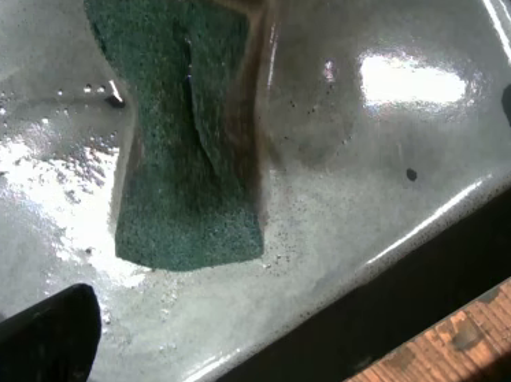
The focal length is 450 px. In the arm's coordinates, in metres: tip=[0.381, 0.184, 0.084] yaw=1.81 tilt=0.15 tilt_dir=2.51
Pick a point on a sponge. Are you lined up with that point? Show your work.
Sponge: pixel (171, 34)
Going straight down, the gripper lands at: (287, 164)
Error right in the image: about -0.034 m
Error up in the image: about 0.052 m
Image right, in the arm's axes = (cos(yaw), sin(yaw)) = (cos(1.81), sin(1.81)) = (-0.237, 0.972)
Image up, in the arm's axes = (-sin(yaw), cos(yaw)) = (-0.972, -0.237)
Move = error right * image right + error up * image up = -0.034 * (-0.237, 0.972) + 0.052 * (-0.972, -0.237) = (-0.042, -0.045) m
Target = tip + move = (0.381, 0.184) + (-0.042, -0.045) = (0.339, 0.139) m
Length of the move = sqrt((-0.042)^2 + (-0.045)^2) = 0.062 m
Lined up (within 0.02 m)? 0.062 >= 0.02, so no
